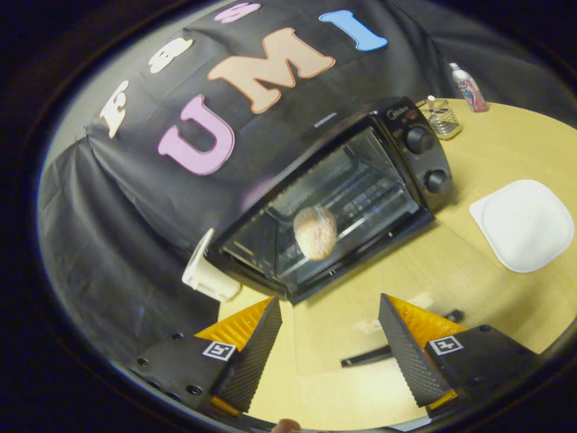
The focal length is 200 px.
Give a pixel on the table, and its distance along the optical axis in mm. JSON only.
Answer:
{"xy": [482, 300], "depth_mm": 111}

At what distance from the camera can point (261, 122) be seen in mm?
606

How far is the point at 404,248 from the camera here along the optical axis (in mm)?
240

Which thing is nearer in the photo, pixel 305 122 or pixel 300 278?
pixel 300 278

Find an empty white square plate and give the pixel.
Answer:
(522, 225)

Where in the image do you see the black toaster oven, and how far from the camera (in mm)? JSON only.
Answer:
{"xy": [416, 130], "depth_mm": 163}

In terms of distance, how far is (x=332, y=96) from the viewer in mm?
542

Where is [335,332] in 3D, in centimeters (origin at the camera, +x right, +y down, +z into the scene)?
(5.5, 18.3, 22.0)

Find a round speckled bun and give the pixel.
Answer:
[315,233]

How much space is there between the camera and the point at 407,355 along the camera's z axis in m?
0.06

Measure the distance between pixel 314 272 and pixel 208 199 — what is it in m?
0.65

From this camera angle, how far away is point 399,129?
0.552 ft

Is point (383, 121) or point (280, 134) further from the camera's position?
point (280, 134)

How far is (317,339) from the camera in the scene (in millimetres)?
230

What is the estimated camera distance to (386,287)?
22.0cm

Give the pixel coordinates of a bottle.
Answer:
(469, 87)

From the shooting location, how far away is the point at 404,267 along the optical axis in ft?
0.72

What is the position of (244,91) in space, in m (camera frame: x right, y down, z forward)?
(-0.178, -0.480, 0.530)

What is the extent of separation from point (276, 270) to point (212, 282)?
300 millimetres

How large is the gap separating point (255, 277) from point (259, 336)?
19.0cm

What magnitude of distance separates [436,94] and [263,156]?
0.77 metres

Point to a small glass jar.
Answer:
(443, 118)

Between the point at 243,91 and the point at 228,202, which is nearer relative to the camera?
the point at 243,91
